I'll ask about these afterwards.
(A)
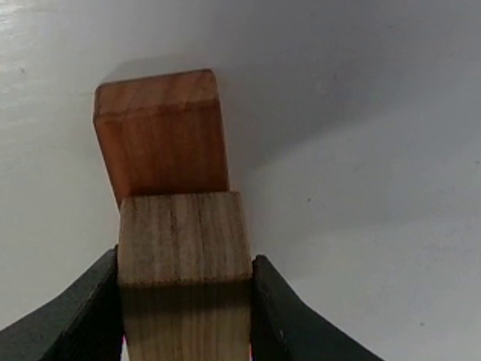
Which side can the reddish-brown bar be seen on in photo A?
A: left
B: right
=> A: left
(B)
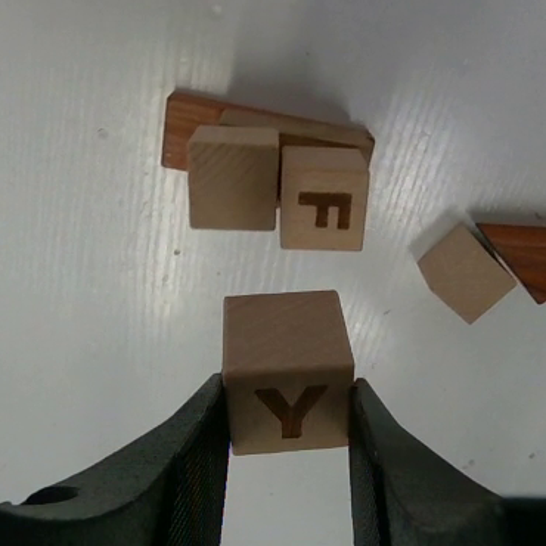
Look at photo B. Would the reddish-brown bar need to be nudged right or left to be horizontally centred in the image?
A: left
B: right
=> B: right
